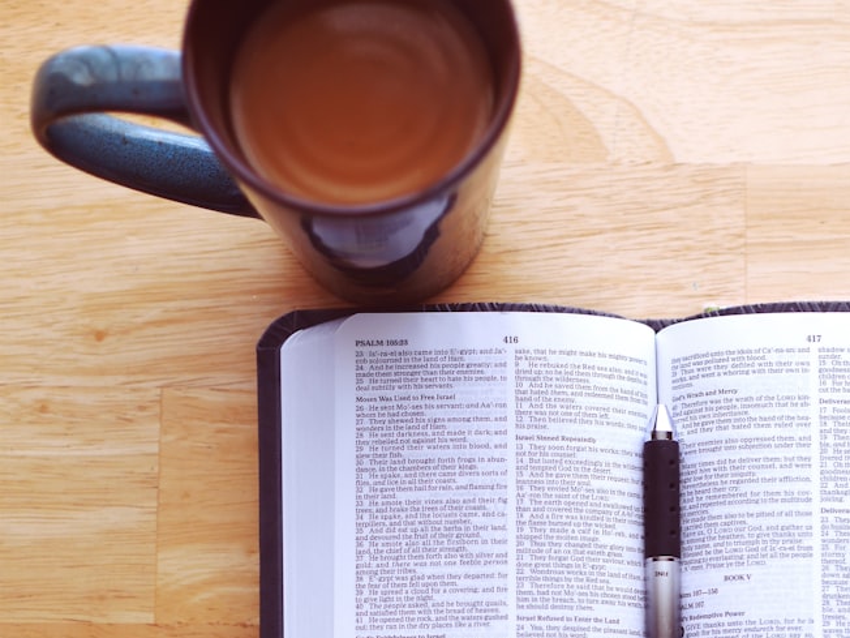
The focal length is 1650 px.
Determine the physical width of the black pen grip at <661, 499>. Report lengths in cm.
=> Something like 1.0 centimeters.
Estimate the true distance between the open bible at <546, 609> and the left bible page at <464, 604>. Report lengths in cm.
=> Around 2.3 centimeters, point to point.
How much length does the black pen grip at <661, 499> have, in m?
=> It's about 0.032 meters long.
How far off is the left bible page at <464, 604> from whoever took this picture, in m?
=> That's 0.459 meters.
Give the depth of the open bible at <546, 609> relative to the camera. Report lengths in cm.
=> I'd say 45.8 centimeters.
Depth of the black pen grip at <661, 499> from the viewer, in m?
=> Around 0.458 meters.
